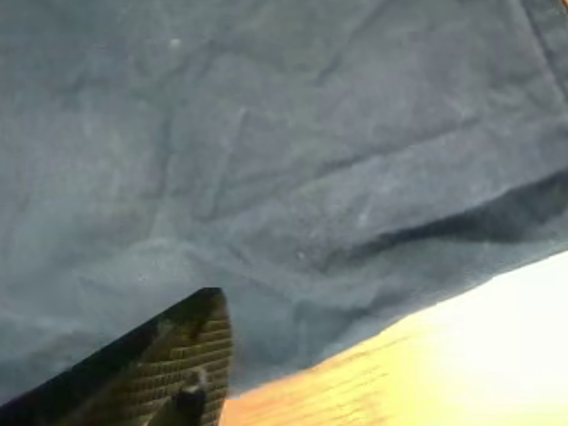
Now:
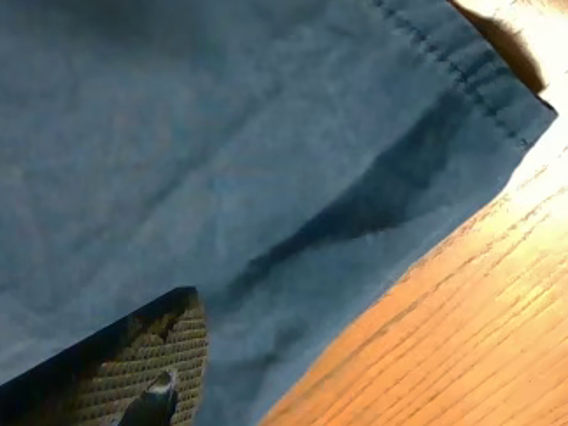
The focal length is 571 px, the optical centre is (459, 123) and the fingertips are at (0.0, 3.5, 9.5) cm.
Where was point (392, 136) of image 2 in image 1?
[527, 179]
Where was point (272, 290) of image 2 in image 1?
[393, 260]
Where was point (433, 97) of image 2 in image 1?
out of view
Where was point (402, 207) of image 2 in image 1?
[519, 231]
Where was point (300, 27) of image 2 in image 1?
[509, 86]
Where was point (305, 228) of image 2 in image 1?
[435, 224]
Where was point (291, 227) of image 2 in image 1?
[424, 219]
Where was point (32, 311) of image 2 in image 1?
[189, 216]
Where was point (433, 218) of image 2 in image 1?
[541, 246]
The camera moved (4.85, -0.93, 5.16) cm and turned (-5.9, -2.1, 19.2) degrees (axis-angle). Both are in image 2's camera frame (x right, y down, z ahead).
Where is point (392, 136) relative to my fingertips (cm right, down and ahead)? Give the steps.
Match in image 1: (527, 179)
Lens distortion: small
Without the rotation = (527, 179) rotated by (5.9, 2.1, -19.2) degrees = (553, 92)
Disparity in x = 553 − 392 = 161 px
Pixels from centre = 553 − 459 = 94 px
Depth = (focal length × move right − pixels from centre × move ahead) / disparity = (571 × 4.85 − 94 × 5.16) / 161 = (2769.35 − 485.04) / 161 = 2284.31 / 161 = 14.2 cm
Right of the camera = (x − centre x) × depth / focal length = (392 − 459) × 14.2 / 571 = -1.7 cm
Down from the camera = (y − centre y) × depth / focal length = (136 − 123) × 14.2 / 571 = 0.3 cm
Offset = (right, down, depth) − fingertips = (-1.7, 0.3, 14.2) − (0.0, 3.5, 9.5) = (-1.7, -3.2, 4.7) cm
Would the fingertips close on that exact spot? no
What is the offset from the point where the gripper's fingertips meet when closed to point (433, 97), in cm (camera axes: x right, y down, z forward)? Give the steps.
Match in image 1: out of view, so can't triangulate
Depth by eye ≈ 14.2 cm
Right of the camera = (x − centre x) × depth / focal length = (433 − 459) × 14.2 / 571 = -0.6 cm
Down from the camera = (y − centre y) × depth / focal length = (97 − 123) × 14.2 / 571 = -0.6 cm
Offset = (right, down, depth) − fingertips = (-0.6, -0.6, 14.2) − (0.0, 3.5, 9.5) = (-0.6, -4.1, 4.7) cm
Would the fingertips close on that exact spot? no
